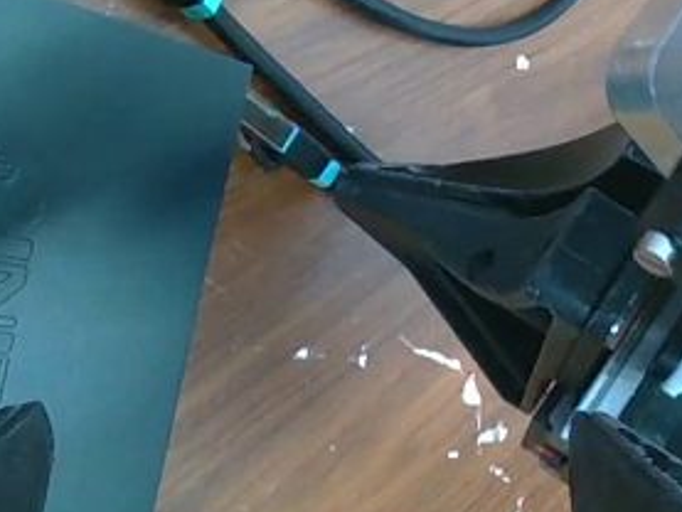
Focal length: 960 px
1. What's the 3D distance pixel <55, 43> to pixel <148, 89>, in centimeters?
2 centimeters
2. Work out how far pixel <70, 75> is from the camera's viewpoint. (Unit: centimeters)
20 centimeters
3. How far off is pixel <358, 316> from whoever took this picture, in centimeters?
30 centimeters
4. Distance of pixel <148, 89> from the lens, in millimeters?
210 millimeters
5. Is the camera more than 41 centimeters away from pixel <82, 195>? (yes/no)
No
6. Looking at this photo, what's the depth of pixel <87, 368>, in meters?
0.21 meters
